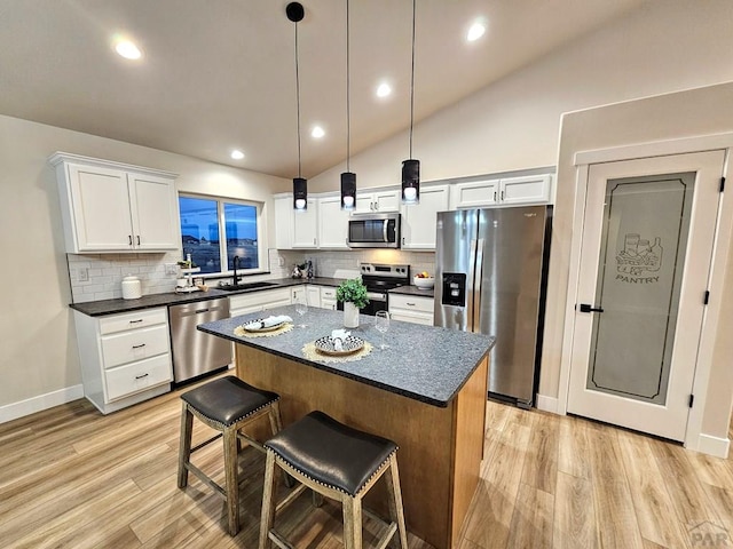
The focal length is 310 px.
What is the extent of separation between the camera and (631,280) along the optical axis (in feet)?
7.98

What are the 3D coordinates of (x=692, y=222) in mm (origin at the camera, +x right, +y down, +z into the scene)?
(2332, -373, 2184)

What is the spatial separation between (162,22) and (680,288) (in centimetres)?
409

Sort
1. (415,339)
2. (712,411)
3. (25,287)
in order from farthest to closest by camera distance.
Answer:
(25,287)
(712,411)
(415,339)

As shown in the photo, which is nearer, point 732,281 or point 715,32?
point 732,281

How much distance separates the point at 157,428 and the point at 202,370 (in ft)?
2.80

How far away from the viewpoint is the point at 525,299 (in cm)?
276

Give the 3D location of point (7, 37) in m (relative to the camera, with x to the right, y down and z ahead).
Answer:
(-2.24, -1.48, 1.91)

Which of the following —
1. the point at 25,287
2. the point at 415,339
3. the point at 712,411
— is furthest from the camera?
the point at 25,287

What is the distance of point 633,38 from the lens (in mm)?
2828

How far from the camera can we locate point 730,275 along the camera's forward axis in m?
2.12

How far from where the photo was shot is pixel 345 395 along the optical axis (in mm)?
1699

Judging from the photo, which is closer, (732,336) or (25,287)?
(732,336)

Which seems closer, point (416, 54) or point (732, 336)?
point (732, 336)

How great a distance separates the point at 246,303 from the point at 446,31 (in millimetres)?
3455

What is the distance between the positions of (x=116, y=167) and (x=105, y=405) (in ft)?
7.08

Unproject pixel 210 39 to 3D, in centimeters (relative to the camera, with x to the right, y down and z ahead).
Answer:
(-113, -170, 221)

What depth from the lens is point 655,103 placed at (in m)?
2.22

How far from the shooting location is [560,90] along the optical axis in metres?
3.16

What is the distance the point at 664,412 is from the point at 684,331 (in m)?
0.65

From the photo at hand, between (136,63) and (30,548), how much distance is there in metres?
3.03

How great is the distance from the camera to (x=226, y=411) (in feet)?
5.31

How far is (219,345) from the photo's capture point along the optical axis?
3477 millimetres
